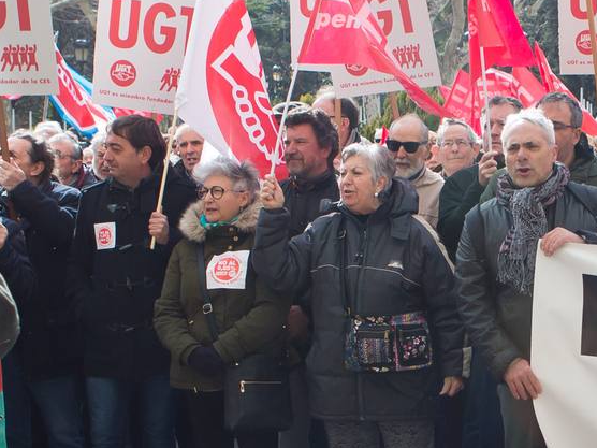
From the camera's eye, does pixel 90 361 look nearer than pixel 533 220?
No

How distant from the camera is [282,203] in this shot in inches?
243

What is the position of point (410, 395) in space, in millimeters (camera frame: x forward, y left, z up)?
(5961, -454, -697)

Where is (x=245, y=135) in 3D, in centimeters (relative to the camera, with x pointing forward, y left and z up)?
(694, 23, 40)

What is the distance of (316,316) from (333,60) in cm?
205

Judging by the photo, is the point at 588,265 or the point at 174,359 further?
the point at 174,359

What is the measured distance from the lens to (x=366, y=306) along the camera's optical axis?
19.5ft

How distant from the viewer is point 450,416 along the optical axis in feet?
24.5

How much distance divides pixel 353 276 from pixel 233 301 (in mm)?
554

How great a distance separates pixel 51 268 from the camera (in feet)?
23.5

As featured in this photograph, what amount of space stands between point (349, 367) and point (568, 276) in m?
1.12

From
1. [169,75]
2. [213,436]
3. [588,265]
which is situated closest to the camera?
[588,265]

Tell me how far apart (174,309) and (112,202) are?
797 millimetres

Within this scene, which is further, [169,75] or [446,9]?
[446,9]

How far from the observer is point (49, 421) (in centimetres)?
706

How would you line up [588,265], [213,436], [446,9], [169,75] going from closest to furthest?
1. [588,265]
2. [213,436]
3. [169,75]
4. [446,9]

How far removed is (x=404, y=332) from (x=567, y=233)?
3.02ft

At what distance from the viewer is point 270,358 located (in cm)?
617

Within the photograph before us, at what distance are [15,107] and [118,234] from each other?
37868mm

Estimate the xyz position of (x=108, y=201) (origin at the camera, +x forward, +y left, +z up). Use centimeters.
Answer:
(701, 85, 10)

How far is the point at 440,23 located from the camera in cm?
3600

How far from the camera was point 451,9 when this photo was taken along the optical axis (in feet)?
112

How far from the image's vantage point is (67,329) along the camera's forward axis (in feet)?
22.9
